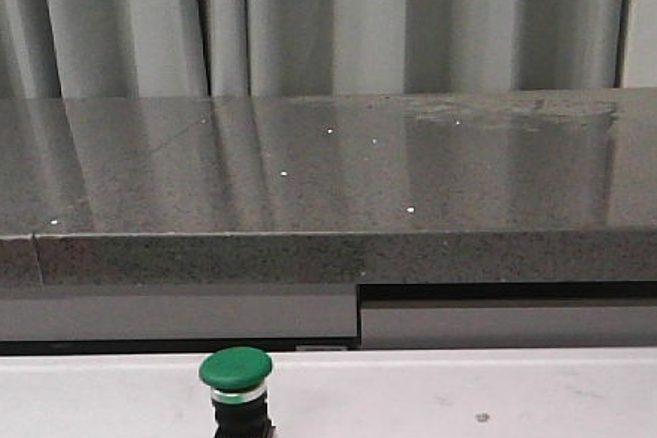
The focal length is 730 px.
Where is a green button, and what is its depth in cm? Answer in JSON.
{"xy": [235, 368], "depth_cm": 38.8}
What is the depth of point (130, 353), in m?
0.578
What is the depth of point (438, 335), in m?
0.565
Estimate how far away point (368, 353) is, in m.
0.561
